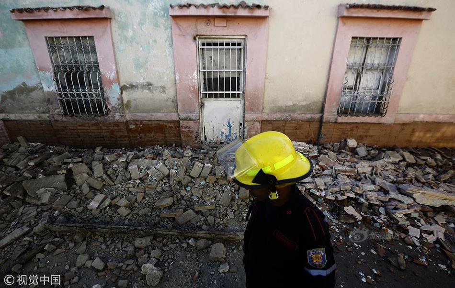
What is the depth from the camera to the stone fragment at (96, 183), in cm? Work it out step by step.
Edge pixels: (87, 179), (102, 187)
True size across the line of sight ≈ 34.8 cm
Size in the image = √((102 - 87)² + (187 - 179)²) = 17 px
Focal length ≈ 210 px
Distance = focal length × true size / size in the image = 210 × 34.8 / 17 = 429.9 cm
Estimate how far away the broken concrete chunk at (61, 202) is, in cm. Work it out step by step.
Edge pixels: (54, 209), (69, 195)
True size across the line of sight ≈ 37.4 cm
Size in the image = √((69 - 54)² + (209 - 195)²) = 21 px
Distance = focal length × true size / size in the image = 210 × 37.4 / 21 = 374.0 cm
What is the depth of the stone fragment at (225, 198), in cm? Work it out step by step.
Edge pixels: (229, 190), (222, 206)
True size across the line of sight ≈ 31.8 cm
Size in the image = √((229 - 222)² + (206 - 190)²) = 17 px
Distance = focal length × true size / size in the image = 210 × 31.8 / 17 = 392.8 cm
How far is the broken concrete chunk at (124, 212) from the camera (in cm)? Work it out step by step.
Edge pixels: (119, 207), (127, 215)
True size across the line of sight ≈ 19.9 cm
Size in the image = √((127 - 119)² + (215 - 207)²) = 11 px
Distance = focal length × true size / size in the image = 210 × 19.9 / 11 = 379.9 cm
